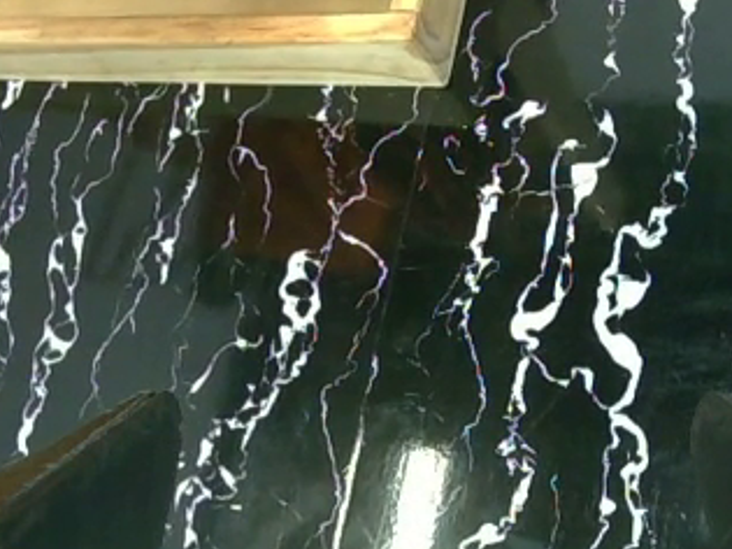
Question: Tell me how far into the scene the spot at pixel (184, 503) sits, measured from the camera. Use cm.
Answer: I'd say 48.5 centimetres.

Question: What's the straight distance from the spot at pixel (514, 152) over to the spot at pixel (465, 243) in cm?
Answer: 5.2 centimetres

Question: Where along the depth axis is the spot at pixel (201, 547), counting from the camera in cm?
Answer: I'd estimate 47.5 centimetres.

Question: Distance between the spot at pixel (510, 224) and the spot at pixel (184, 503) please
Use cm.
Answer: I'd say 22.4 centimetres.

